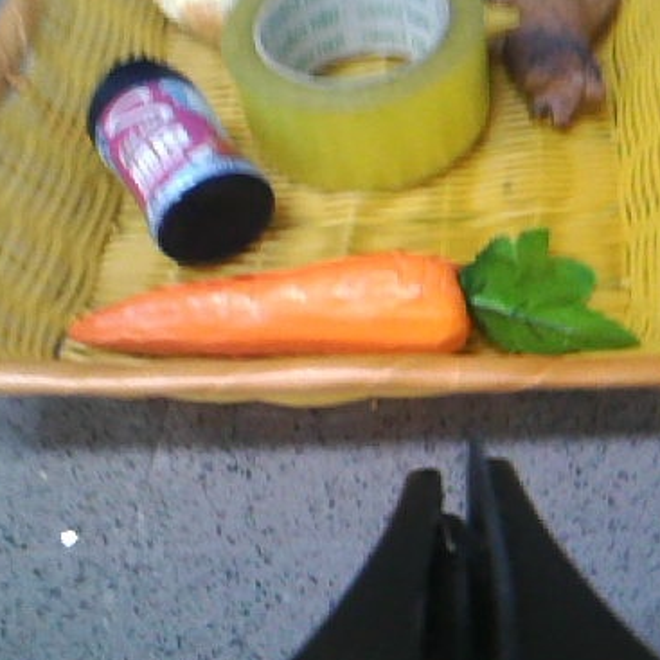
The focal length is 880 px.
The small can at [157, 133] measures 4.1 cm across.
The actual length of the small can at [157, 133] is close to 8.7 cm.
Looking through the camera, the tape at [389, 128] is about 34.5 cm away.
